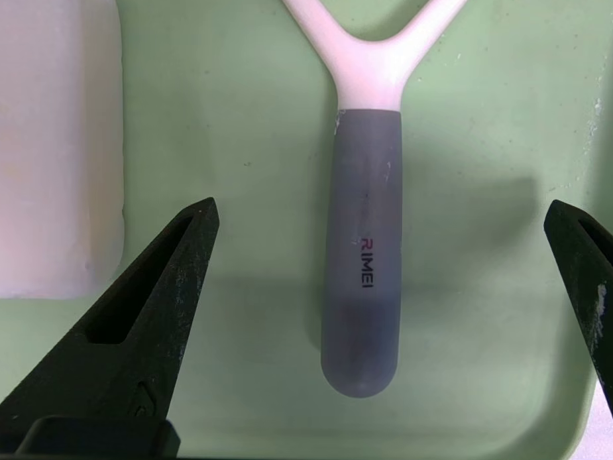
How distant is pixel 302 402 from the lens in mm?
152

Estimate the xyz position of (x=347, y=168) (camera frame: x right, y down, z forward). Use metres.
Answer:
(0.011, -0.016, 0.115)

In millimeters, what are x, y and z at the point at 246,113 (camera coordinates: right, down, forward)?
(-17, -34, 129)

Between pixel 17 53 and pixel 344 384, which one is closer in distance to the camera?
pixel 17 53

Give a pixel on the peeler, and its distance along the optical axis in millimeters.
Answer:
(366,224), 115 millimeters

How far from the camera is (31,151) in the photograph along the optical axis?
0.357 feet

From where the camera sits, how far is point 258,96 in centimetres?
12.8

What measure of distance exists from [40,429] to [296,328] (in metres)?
0.092

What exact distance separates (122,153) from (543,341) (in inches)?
5.89

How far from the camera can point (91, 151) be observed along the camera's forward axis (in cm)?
11.3

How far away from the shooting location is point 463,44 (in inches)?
4.71

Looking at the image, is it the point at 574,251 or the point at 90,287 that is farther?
the point at 90,287

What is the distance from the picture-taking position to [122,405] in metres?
0.070

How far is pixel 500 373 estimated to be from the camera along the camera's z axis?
0.144 metres

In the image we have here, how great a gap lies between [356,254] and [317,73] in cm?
5.3

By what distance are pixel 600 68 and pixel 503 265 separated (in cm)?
6.5

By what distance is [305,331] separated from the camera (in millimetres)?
145

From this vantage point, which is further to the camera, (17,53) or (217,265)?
(217,265)
